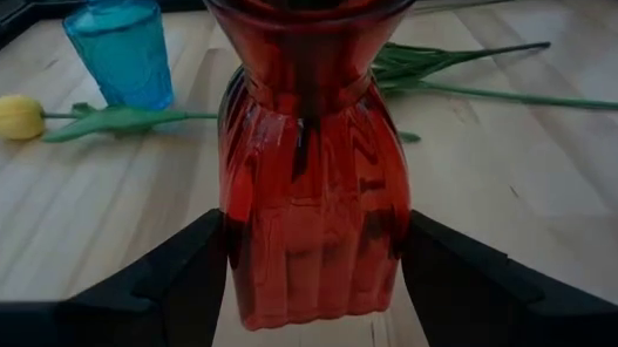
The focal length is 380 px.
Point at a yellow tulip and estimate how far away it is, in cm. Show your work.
Location: (12, 116)
Edges: (9, 95), (9, 140)
Size in the image = 140 - 95 = 45 px
Actual size ≈ 3.4 cm
Distance = focal length * actual size / size in the image = 380 * 3.4 / 45 = 28.7 cm
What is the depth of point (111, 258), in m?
0.209
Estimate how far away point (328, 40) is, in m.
0.067
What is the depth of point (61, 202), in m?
0.244
